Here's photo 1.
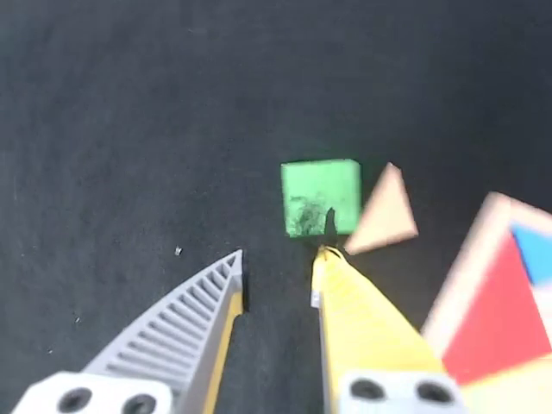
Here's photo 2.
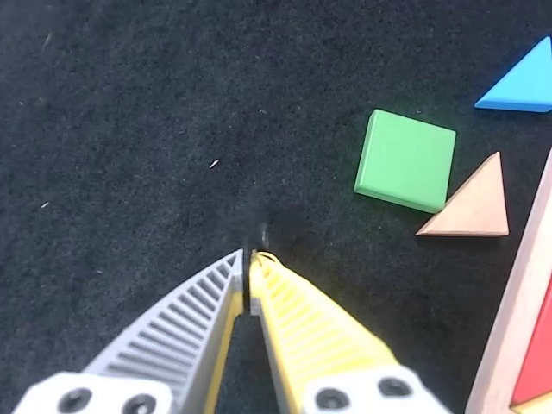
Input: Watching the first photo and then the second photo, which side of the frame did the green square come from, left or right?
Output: left
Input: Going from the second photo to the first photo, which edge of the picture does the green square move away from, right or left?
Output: right
